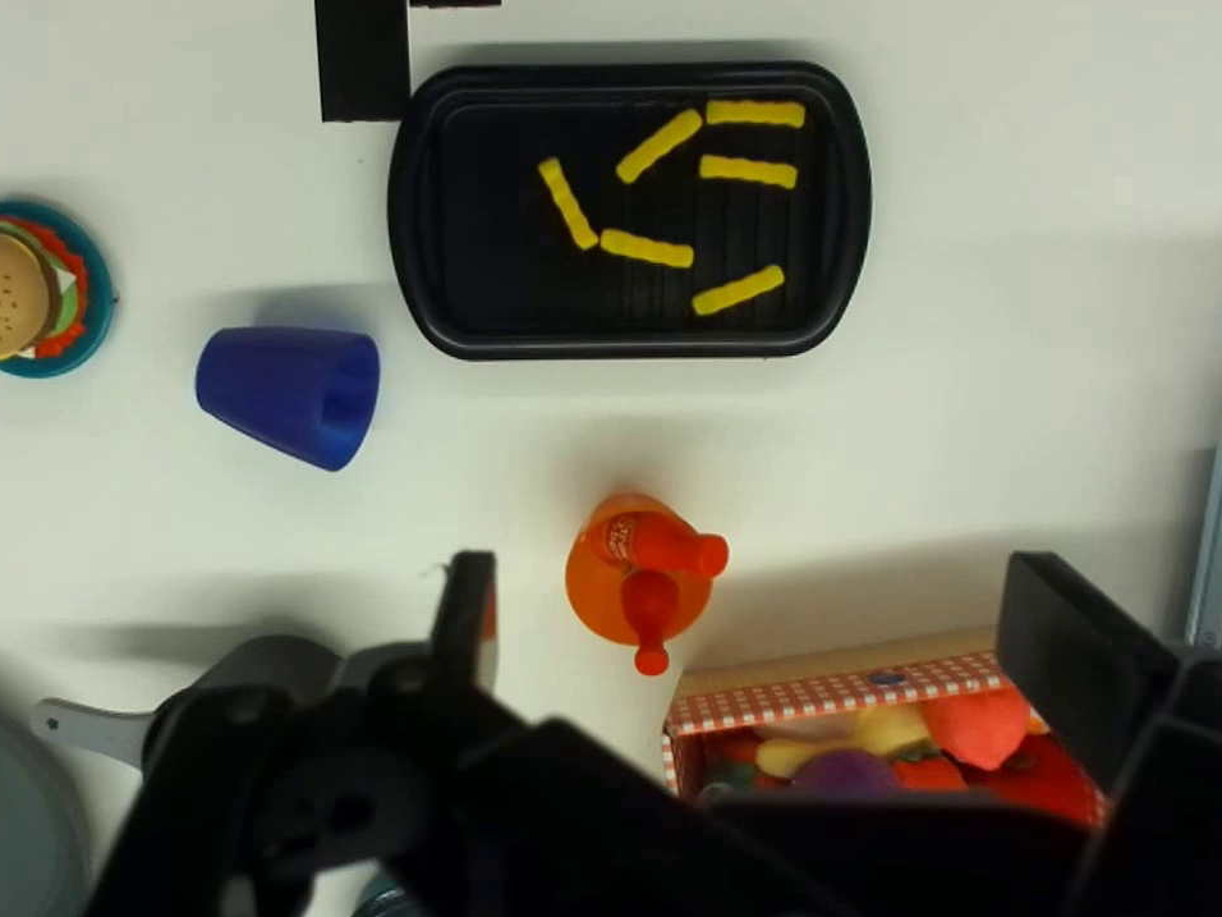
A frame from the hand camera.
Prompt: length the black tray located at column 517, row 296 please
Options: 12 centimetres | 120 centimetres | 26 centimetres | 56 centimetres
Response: 26 centimetres

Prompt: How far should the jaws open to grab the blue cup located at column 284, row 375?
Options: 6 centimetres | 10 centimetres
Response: 6 centimetres

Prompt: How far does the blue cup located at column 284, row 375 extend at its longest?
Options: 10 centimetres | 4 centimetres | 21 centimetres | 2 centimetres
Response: 10 centimetres

